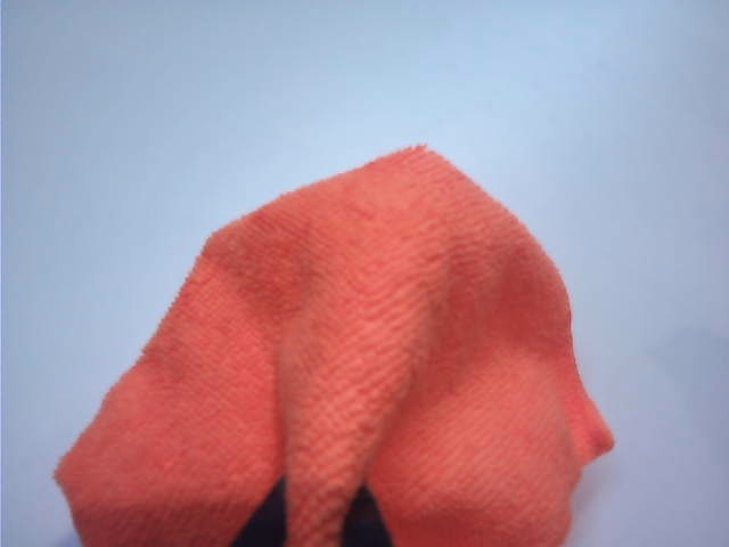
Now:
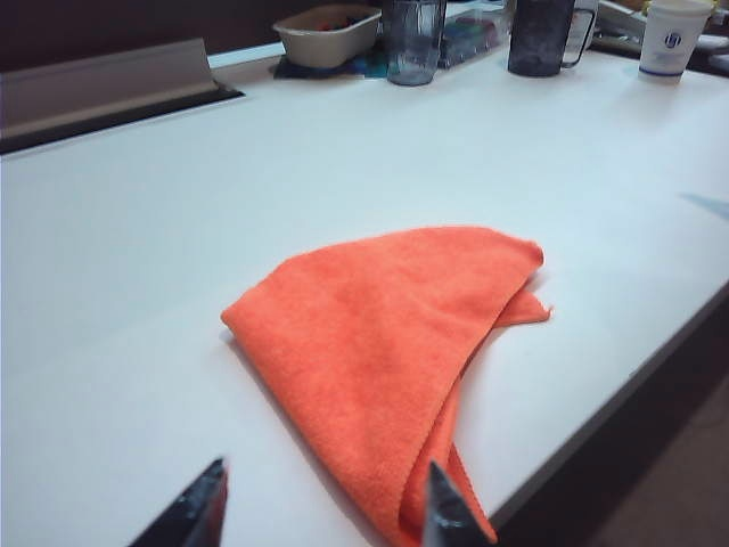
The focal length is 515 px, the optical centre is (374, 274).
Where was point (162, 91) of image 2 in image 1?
out of view
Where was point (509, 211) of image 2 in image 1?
[566, 187]
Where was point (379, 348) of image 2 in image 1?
out of view
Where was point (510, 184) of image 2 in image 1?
[566, 115]
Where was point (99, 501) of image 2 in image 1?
out of view
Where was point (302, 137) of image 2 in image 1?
out of view
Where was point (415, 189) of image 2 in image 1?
[408, 125]
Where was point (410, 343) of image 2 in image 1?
out of view
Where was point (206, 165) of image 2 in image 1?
[33, 51]
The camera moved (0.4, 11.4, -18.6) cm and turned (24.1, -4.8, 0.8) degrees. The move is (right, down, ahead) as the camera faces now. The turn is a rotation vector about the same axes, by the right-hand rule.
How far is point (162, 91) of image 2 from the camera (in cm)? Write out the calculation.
Match in image 1: out of view, so can't triangulate
Depth by eye: about 67.3 cm
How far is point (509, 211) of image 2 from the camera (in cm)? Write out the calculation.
Match in image 1: (566, 187)
Lens distortion: small
With the camera's turn undone = (566, 187) rotated by (-24.1, 4.8, -0.8) degrees = (622, 405)
Parallax in y = 405 - 211 = 194 px
Pixels from centre = 405 - 274 = 131 px
Depth = (focal length * move down - pixels from centre * move ahead) / parallax = (515 * 11.4 - 131 * (-18.6)) / 194 = (5871 - (-2436.6)) / 194 = 8307.6 / 194 = 42.8 cm
